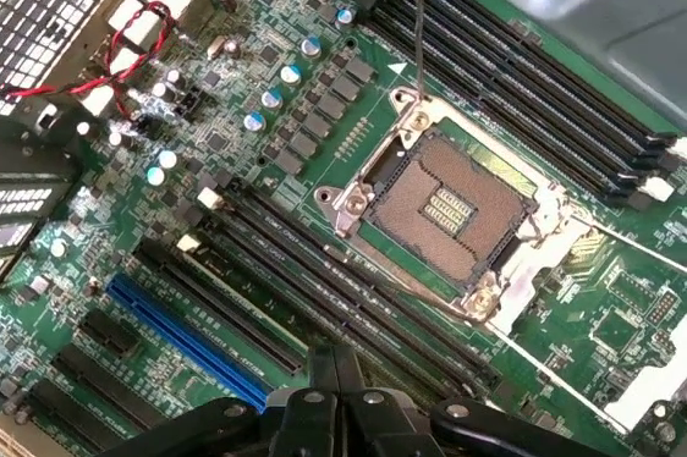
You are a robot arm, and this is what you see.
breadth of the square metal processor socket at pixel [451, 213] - 6 centimeters
